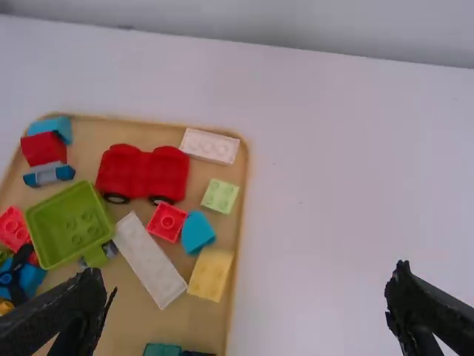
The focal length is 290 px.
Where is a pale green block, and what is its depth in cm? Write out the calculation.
Location: (221, 193)
Opposite edges: (206, 190), (234, 201)
Size in the image = √((234 − 206)² + (201 − 190)²) = 30 px
Real size ≈ 3.1 cm
Depth = focal length × real size / size in the image = 290 × 3.1 / 30 = 30.0 cm
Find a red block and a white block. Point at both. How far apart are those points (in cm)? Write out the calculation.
Red block: pixel (165, 225), depth ≈ 28.7 cm
White block: pixel (152, 266), depth ≈ 27.8 cm
Gap in the image plane ≈ 3.9 cm
Depth gap = 28.7 − 27.8 = 0.9 cm
Straight-line distance = √(gap in the image plane² + depth gap²) = √(3.9² + 0.9²) = 4.0 cm
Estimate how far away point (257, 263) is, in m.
0.298
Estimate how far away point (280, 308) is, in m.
0.282
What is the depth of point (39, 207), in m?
0.265
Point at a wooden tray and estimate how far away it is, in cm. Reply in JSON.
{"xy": [193, 322], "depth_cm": 27.4}
